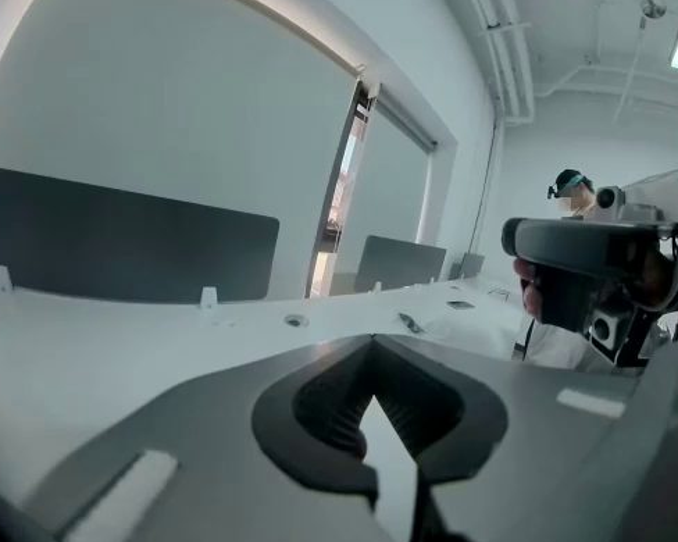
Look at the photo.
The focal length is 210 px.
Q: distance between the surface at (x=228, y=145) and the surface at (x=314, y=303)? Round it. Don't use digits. Fifty-seven centimetres.
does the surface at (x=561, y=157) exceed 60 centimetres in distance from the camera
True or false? True.
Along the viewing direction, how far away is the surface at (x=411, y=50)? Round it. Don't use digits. Sixty-three centimetres.
